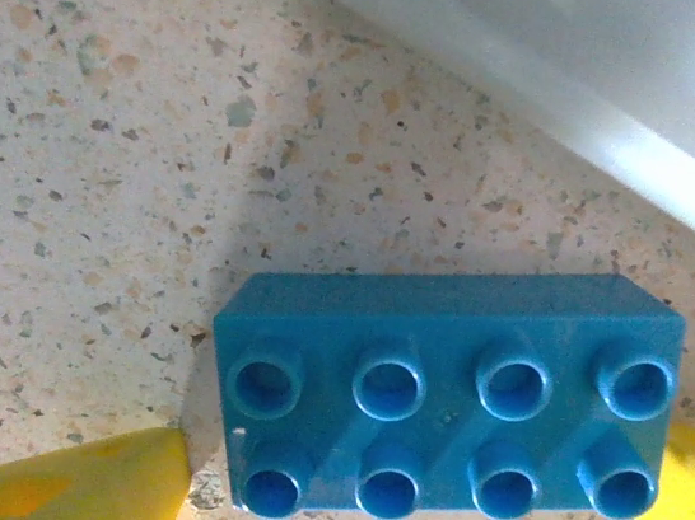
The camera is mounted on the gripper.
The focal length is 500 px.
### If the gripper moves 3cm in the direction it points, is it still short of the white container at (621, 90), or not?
No.

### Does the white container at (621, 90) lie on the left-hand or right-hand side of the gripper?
Right.

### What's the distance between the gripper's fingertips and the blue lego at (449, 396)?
3.1cm.

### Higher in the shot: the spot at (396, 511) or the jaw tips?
The jaw tips.

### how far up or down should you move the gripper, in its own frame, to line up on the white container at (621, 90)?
Up: 6.2cm.

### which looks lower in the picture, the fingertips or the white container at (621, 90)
The fingertips.

